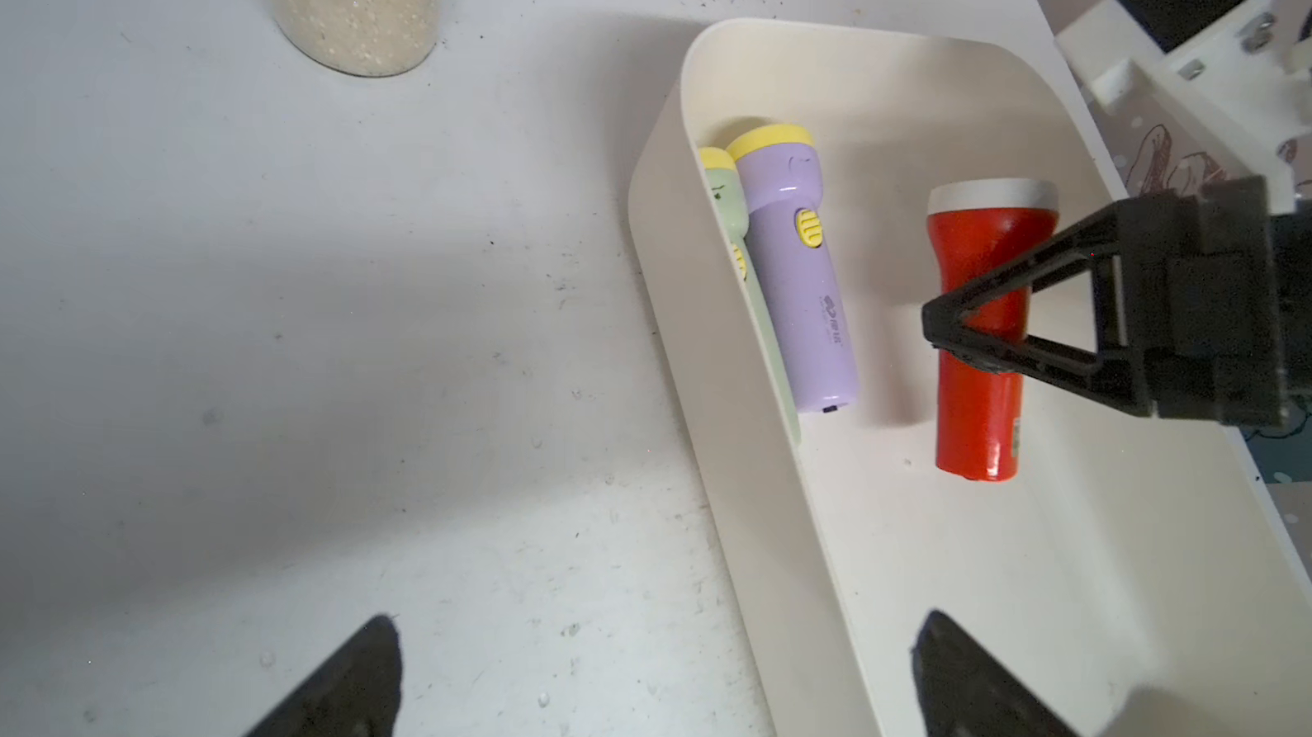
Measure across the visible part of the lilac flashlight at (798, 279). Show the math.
Physical size ≈ 12.0 cm
Endpoints: (767, 125), (826, 411)
Size in the image = √((826 - 767)² + (411 - 125)²) = 292 px
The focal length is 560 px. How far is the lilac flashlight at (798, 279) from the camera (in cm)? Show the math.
Depth = focal length · physical size / size in the image = 560 · 12.0 / 292 = 23.0 cm
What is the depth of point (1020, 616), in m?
0.278
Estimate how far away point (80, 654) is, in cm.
14.7
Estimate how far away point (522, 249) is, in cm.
23.4
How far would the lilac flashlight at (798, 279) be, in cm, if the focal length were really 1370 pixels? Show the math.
Depth = focal length · physical size / size in the image = 1370 · 12.0 / 292 = 56.3 cm
